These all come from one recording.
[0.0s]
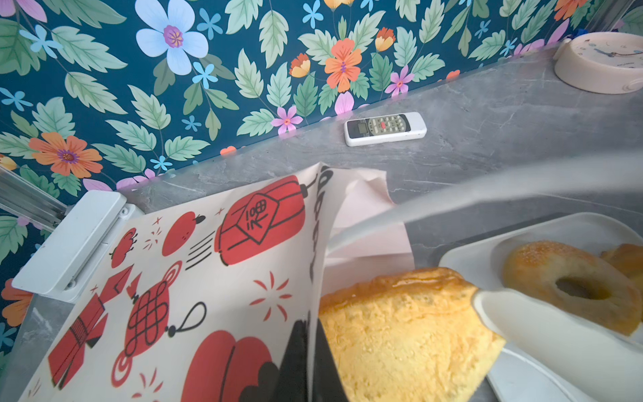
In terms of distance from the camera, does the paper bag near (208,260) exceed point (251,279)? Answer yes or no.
Yes
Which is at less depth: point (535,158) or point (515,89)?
Point (535,158)
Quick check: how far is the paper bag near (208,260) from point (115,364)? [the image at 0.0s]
8.2 centimetres
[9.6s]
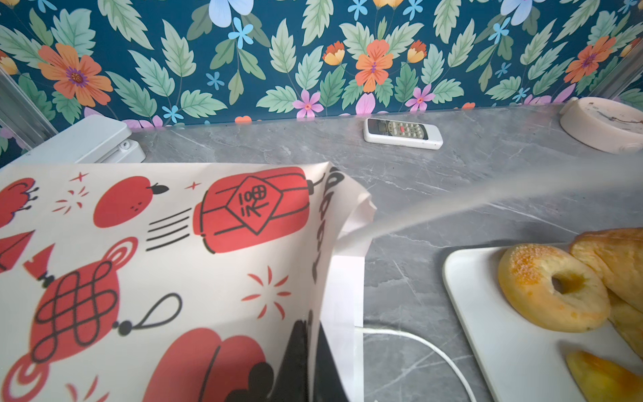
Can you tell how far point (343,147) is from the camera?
39.1 centimetres
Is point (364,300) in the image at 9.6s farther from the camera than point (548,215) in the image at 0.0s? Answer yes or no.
No
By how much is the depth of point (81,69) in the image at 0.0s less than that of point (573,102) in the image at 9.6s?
18.9 centimetres
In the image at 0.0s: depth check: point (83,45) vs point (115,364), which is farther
Point (83,45)
